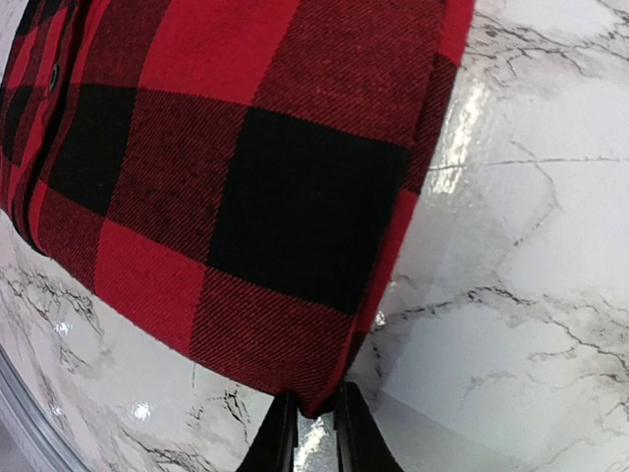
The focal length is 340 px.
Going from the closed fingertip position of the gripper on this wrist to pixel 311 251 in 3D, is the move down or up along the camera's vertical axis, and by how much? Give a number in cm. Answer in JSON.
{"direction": "up", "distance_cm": 4.7}

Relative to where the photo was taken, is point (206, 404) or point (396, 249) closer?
point (396, 249)

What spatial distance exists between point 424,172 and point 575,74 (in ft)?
0.195

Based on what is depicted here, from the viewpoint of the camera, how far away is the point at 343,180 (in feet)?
0.267

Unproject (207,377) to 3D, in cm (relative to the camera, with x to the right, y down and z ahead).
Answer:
(-3.6, 5.2, 11.3)

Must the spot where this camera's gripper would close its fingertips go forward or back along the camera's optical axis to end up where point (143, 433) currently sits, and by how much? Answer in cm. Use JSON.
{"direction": "forward", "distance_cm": 3.5}

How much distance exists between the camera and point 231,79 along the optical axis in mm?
87

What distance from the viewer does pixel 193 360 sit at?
0.096 meters

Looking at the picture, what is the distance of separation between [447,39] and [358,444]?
102mm

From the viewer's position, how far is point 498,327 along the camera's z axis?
80mm

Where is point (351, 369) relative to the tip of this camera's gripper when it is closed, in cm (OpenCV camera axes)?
(1.2, -1.1, 0.2)

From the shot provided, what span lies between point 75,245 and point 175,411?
0.078 m

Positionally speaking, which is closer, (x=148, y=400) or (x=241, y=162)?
(x=241, y=162)

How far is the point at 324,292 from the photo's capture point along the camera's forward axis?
3.30 inches

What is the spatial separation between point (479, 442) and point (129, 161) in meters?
0.143

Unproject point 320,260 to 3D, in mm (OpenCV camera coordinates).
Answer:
(4, 6, 83)

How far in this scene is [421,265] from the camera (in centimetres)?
8.8

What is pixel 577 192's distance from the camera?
7.2 centimetres

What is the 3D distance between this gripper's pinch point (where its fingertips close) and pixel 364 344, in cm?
2.5

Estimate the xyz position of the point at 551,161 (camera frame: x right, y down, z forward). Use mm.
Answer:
(67, -20, 75)

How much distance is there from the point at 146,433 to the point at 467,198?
0.162m

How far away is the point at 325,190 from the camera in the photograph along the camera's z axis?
0.270 feet

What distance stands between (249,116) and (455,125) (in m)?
0.057

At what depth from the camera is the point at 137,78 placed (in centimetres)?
9.9
